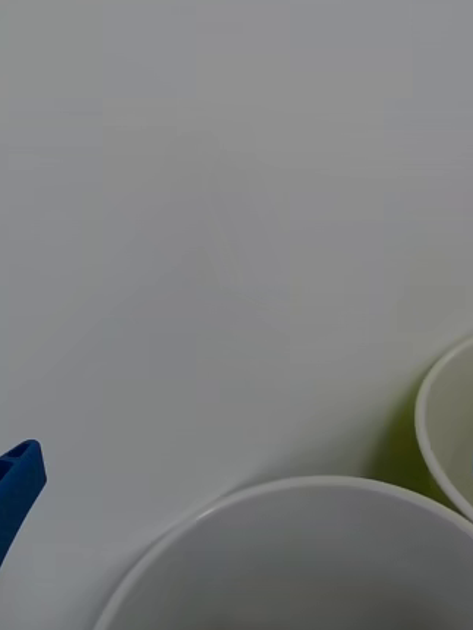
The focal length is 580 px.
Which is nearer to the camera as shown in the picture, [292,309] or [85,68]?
[85,68]

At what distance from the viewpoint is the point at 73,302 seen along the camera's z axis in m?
0.235

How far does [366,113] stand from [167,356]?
15.4 centimetres

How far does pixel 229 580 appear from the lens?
0.332 meters

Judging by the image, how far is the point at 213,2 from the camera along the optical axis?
22.2cm

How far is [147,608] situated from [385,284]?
213mm

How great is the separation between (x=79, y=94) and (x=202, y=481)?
19.9 cm

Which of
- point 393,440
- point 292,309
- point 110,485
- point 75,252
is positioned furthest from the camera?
point 393,440

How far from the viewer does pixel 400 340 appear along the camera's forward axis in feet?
1.171

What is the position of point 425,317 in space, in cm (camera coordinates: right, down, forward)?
(12.1, 0.1, 36.2)

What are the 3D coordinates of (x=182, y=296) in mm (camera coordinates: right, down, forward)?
(-24, -8, 260)

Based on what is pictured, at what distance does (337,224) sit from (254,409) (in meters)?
0.107

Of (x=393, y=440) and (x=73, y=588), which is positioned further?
(x=393, y=440)

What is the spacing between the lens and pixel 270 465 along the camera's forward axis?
1.092ft

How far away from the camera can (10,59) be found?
195 mm

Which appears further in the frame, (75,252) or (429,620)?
(429,620)

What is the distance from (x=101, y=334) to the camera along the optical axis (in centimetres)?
24.6

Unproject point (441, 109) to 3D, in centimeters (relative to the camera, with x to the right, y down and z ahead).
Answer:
(11.3, -11.3, 30.5)

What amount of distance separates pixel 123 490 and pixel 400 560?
155 mm

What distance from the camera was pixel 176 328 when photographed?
265 millimetres

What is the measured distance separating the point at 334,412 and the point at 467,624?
0.416ft

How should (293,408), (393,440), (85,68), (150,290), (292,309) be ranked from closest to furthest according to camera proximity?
(85,68), (150,290), (292,309), (293,408), (393,440)

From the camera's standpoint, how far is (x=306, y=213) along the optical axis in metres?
0.281
